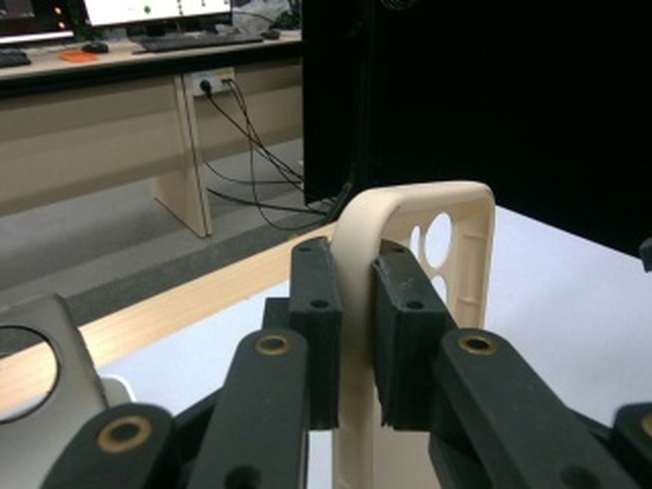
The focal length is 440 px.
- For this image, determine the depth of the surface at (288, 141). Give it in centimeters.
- About 192.6 centimeters.
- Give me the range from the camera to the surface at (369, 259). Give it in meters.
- About 0.097 meters.
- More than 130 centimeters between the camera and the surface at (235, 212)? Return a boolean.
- True
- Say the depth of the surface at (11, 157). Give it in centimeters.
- About 133.9 centimeters.
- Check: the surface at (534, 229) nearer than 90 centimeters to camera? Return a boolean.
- True
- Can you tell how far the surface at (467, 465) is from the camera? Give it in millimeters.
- About 69 millimeters.
